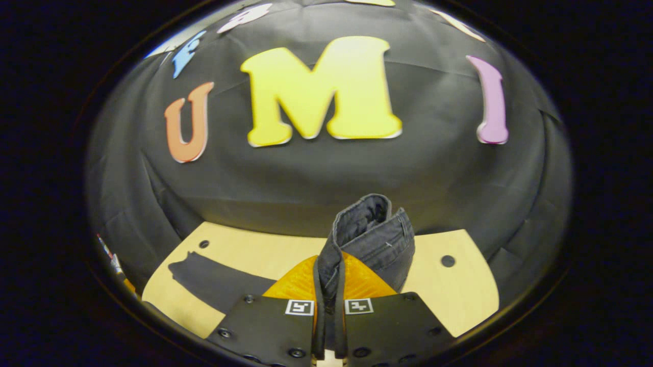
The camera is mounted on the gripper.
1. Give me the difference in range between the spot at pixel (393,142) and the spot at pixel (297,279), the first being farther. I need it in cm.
roughly 23.9 cm
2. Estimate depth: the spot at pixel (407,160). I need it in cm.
roughly 35.6 cm
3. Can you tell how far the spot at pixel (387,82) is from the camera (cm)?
roughly 26.9 cm
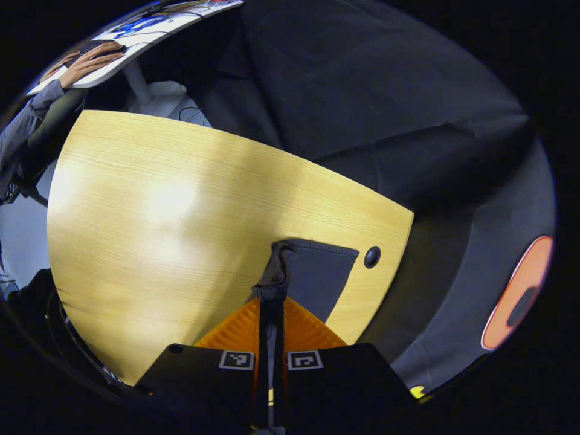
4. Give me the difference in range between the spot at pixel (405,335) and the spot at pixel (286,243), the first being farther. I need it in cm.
roughly 5.1 cm
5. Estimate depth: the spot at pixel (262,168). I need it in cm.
roughly 28.5 cm
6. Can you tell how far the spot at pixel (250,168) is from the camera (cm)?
roughly 27.7 cm
